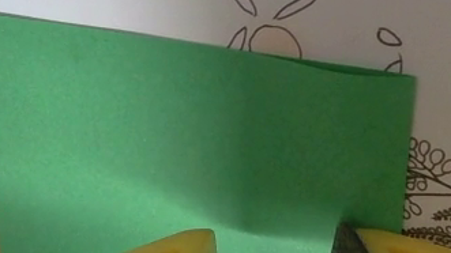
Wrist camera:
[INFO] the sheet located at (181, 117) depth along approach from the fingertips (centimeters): 1.4
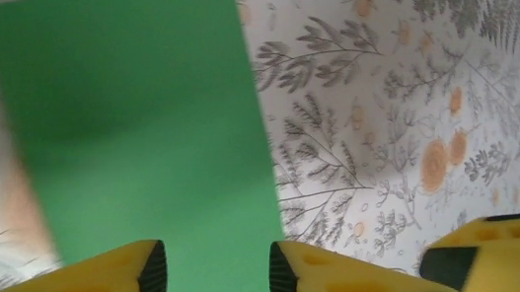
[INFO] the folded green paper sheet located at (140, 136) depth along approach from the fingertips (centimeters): 5.3
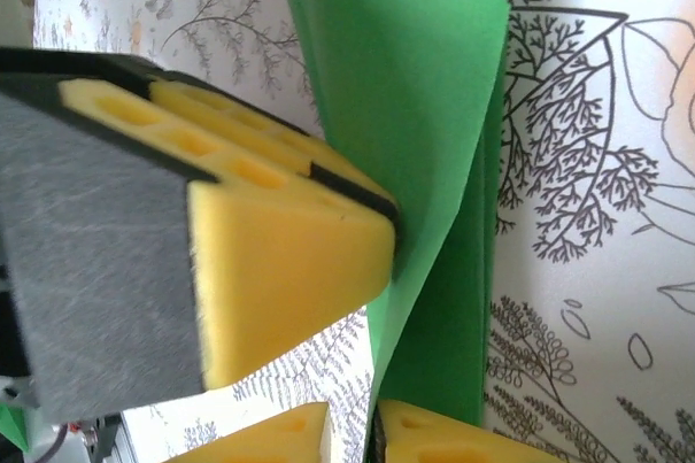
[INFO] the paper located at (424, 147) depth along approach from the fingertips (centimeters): 2.2
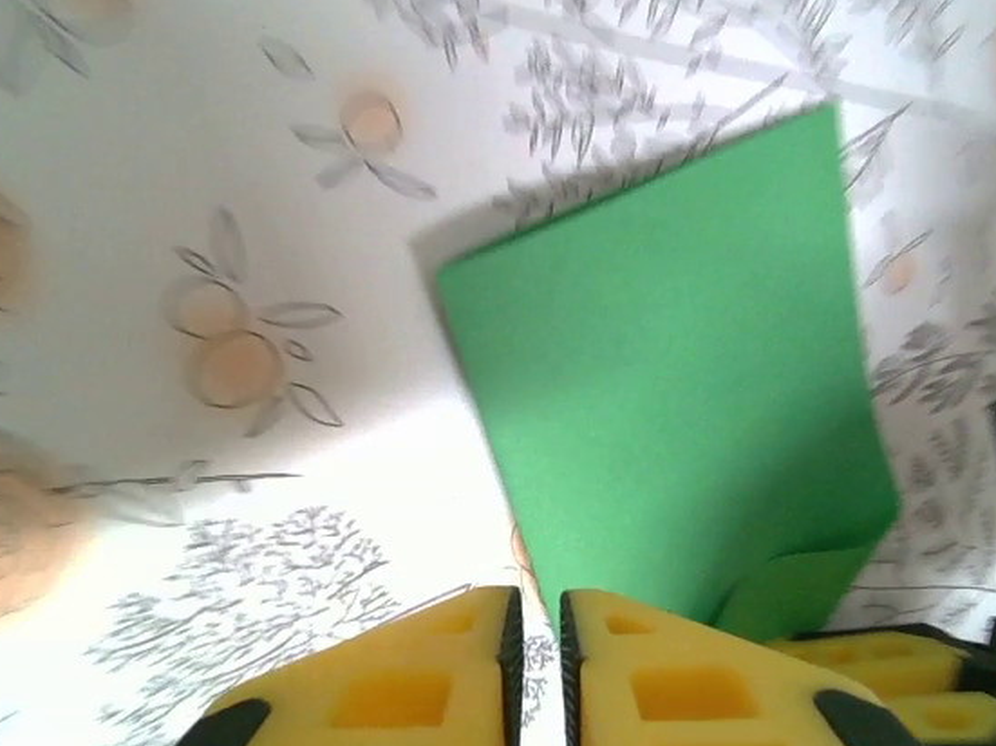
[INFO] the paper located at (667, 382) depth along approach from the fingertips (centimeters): 5.9
